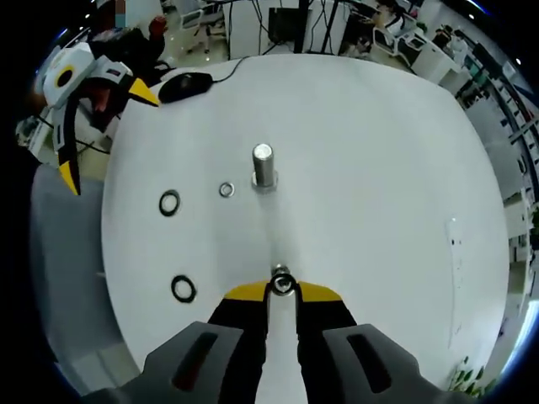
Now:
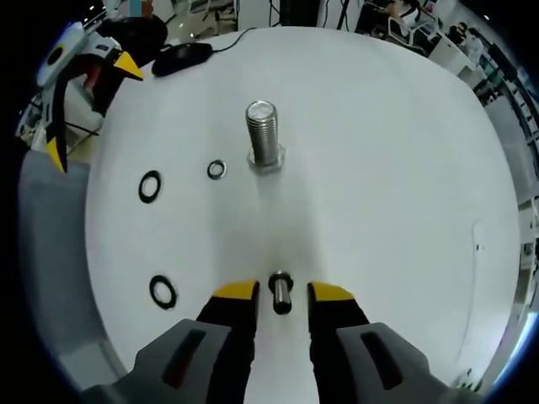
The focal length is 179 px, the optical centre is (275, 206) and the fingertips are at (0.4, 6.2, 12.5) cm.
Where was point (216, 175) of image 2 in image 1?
[226, 194]
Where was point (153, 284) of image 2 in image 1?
[175, 282]
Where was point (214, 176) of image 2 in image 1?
[224, 195]
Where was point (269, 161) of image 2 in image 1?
[268, 183]
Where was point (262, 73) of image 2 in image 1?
[257, 103]
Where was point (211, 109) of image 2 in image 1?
[217, 138]
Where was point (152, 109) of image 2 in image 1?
[163, 135]
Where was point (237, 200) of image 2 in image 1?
[244, 214]
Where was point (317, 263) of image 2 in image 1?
[308, 266]
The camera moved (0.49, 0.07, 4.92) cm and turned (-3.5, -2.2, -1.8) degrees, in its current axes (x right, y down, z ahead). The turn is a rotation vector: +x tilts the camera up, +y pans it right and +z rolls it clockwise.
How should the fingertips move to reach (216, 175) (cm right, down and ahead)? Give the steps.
Match in image 1: (226, 194)
Lens distortion: small
Corrected for the turn = (226, 194) rotated by (3.5, 2.2, 1.8) degrees = (234, 182)
Disparity in x = 234 - 216 = 18 px
Pixels from centre = 234 - 275 = -41 px
Depth = (focal length * move right - pixels from centre * move ahead) / disparity = (179 * 0.49 - (-41) * 4.92) / 18 = (87.71 - (-201.72)) / 18 = 289.43 / 18 = 16.1 cm
Right of the camera ~ -5.6 cm
Down from the camera ~ -2.9 cm
From the fingertips = (right, down, depth) - fingertips = (-5.6, -2.9, 16.1) - (0.4, 6.2, 12.5) = (-6.0, -9.1, 3.6) cm
Between the fingers? no
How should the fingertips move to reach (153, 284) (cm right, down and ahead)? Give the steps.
Match in image 1: (175, 282)
Lens distortion: too large to triangulate
Depth by eye ~ 13.6 cm
Right of the camera ~ -12.3 cm
Down from the camera ~ 7.9 cm
From the fingertips = (right, down, depth) - fingertips = (-12.3, 7.9, 13.6) - (0.4, 6.2, 12.5) = (-12.7, 1.7, 1.1) cm
Between the fingers? no
